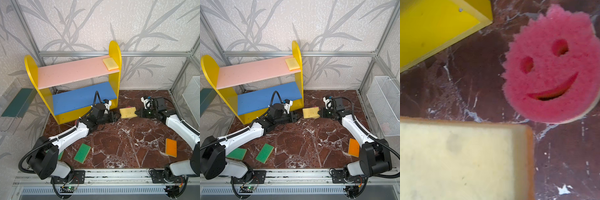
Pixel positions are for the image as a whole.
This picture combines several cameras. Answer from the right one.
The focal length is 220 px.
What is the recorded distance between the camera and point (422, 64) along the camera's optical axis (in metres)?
0.366

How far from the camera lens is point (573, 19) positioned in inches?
7.62

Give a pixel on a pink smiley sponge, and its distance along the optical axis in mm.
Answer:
(555, 66), 198 mm

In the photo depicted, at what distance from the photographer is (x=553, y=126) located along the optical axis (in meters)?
0.232

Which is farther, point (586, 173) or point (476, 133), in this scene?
point (586, 173)

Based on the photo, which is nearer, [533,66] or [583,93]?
[583,93]

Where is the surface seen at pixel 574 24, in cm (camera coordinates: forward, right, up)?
(19.3, 6.7, 6.4)

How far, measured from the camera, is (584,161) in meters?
0.211

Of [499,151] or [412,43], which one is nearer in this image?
[499,151]

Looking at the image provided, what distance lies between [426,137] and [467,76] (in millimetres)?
205

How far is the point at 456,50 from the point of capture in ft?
1.073

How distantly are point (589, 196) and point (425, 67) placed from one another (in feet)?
0.967

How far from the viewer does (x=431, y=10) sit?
1.151ft

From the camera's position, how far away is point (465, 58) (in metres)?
0.315

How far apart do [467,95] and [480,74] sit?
0.112 feet

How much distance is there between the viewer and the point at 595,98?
191mm

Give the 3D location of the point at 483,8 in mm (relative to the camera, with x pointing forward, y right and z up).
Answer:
(279, -21, 111)

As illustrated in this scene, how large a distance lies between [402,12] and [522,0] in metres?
0.243
